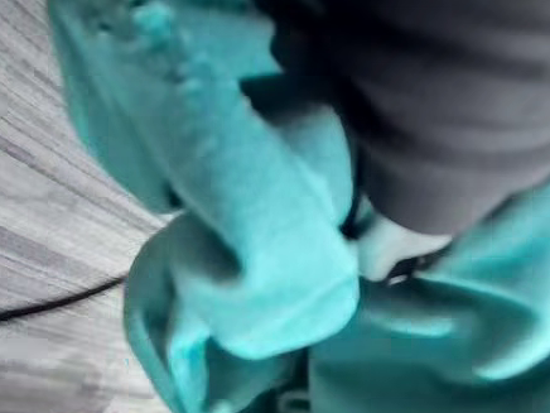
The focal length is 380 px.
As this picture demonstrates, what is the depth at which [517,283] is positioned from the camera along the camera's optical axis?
7.2 centimetres

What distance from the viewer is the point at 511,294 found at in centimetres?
7.3

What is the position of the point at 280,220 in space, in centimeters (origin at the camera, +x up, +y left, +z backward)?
(-0.2, -0.1, -5.9)

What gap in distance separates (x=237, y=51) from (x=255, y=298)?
0.040 meters

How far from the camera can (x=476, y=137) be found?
0.053 meters

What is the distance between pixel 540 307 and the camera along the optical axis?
0.233 ft

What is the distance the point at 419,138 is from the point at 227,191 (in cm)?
2.9

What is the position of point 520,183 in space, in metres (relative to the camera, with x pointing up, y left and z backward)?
(0.004, -0.039, -0.058)

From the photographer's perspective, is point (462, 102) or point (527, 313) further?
point (527, 313)

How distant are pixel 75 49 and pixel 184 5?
0.020 meters

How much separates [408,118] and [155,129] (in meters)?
0.038

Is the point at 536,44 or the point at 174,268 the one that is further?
the point at 174,268

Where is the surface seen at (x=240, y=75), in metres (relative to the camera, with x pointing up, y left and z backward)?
(0.021, 0.005, -0.060)

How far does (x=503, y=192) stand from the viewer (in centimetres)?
6.0

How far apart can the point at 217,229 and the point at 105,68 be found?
0.100 feet

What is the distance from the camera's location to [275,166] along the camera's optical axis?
58 millimetres

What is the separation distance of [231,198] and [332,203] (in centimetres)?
1.6

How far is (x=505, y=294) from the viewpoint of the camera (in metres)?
0.073

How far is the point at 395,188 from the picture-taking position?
5.9 cm

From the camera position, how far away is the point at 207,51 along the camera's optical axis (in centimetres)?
5.9
